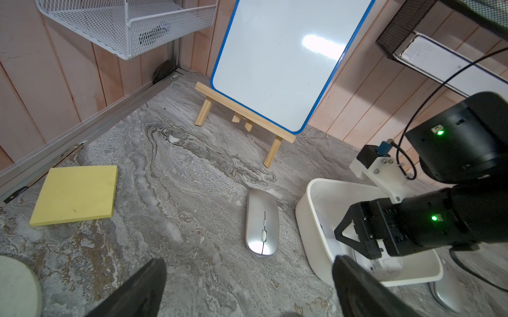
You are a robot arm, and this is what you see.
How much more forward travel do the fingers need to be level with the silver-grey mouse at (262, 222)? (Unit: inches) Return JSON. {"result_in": 5.7}
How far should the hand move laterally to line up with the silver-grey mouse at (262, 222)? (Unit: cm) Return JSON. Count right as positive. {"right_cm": 2.0}
